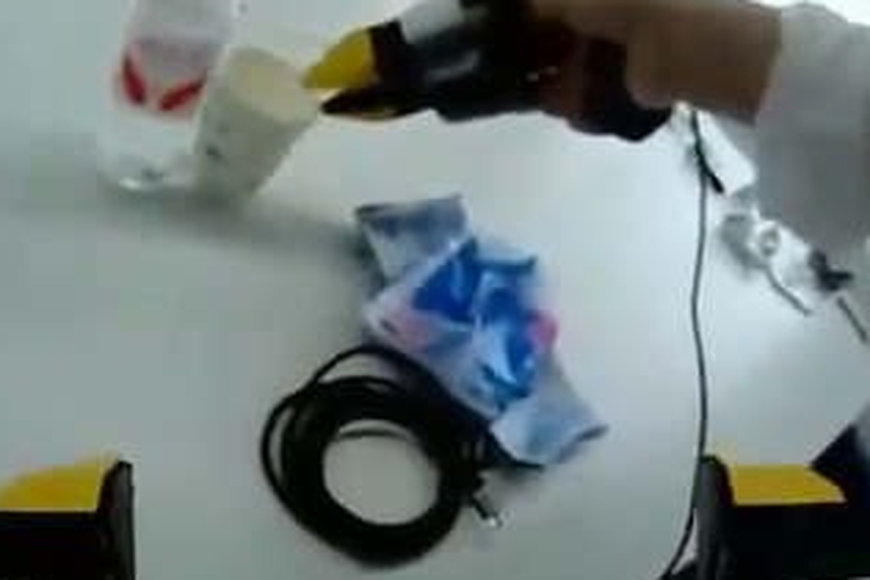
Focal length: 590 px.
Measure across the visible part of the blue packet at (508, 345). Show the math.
Actual span ~ 22.7 cm
Edges: (361, 210), (600, 429)
Apparent span = sqrt((600 - 361)**2 + (429 - 210)**2) = 324 px
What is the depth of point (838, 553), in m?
0.061
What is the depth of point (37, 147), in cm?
30.9
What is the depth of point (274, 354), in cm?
30.7
